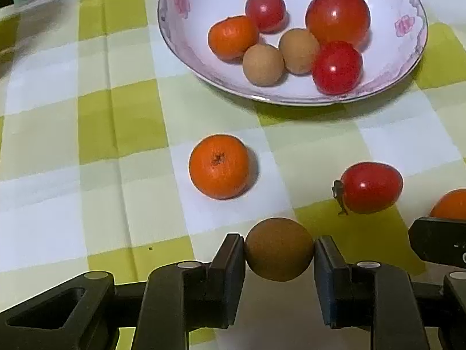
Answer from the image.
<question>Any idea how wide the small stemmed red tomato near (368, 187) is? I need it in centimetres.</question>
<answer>2.7 centimeters.</answer>
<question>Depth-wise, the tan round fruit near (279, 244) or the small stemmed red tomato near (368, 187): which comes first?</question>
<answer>The tan round fruit.</answer>
